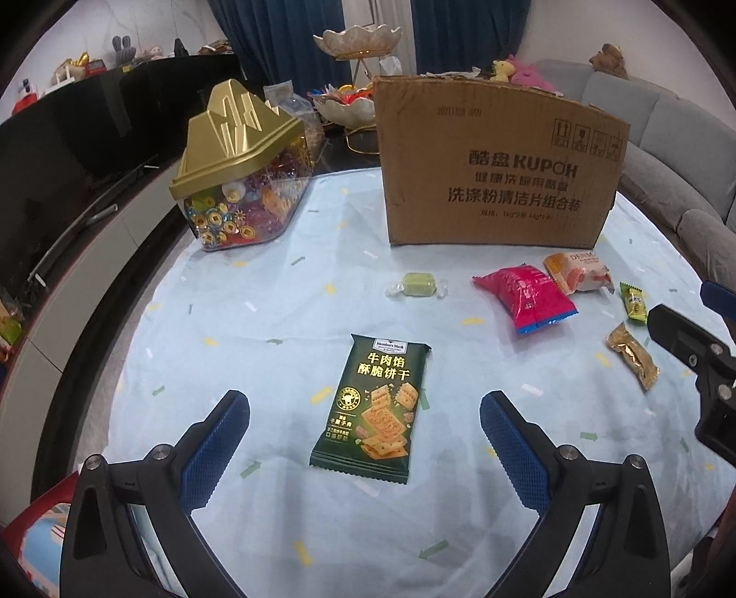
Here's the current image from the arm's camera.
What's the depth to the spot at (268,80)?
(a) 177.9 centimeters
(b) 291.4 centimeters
a
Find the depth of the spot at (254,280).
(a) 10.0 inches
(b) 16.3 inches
a
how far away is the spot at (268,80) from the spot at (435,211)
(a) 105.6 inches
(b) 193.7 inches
a
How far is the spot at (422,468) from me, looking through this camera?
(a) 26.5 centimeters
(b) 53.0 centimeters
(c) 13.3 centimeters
c
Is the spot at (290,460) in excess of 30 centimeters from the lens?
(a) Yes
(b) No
b
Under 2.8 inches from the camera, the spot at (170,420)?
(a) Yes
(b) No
b
